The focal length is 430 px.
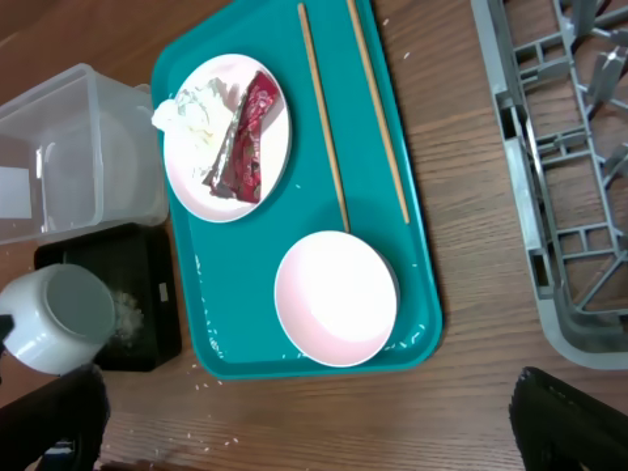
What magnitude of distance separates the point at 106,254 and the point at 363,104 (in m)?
0.43

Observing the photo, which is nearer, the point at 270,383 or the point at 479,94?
the point at 479,94

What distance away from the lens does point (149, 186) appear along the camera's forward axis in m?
0.53

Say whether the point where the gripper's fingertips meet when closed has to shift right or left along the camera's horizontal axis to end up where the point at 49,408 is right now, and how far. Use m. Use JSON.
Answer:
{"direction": "left", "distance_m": 0.046}

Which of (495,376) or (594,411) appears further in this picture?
(495,376)

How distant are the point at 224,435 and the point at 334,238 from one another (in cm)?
29.9

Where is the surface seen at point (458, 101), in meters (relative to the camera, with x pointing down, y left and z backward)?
(-0.115, -0.124, -0.363)

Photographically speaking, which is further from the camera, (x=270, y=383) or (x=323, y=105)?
(x=270, y=383)

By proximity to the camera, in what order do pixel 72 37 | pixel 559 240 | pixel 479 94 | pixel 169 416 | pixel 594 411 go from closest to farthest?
pixel 594 411 < pixel 559 240 < pixel 479 94 < pixel 169 416 < pixel 72 37

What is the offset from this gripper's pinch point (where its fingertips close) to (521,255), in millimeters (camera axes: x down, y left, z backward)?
(-18, -168, -246)

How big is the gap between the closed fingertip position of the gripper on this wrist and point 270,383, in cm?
40.1

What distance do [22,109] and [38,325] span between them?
336mm

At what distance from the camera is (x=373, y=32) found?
387 millimetres

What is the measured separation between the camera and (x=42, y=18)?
0.70 m

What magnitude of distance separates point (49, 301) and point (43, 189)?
36.6 cm

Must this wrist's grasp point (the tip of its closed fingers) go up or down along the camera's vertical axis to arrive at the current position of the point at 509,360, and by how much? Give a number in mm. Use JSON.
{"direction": "down", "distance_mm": 67}

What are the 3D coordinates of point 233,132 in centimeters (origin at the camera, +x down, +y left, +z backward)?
(-10.5, 8.2, -43.1)

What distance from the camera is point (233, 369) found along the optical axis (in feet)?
1.61

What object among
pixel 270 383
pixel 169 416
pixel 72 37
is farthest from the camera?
pixel 72 37

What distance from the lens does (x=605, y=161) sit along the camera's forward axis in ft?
0.99

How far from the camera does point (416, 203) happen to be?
1.210 feet

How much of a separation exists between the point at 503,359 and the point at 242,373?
0.27 m

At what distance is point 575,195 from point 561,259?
0.165 ft

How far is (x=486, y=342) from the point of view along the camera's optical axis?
356 mm

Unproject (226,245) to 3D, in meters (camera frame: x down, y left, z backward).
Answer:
(0.011, 0.102, -0.496)

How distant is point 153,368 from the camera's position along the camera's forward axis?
522mm

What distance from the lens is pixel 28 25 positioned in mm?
744
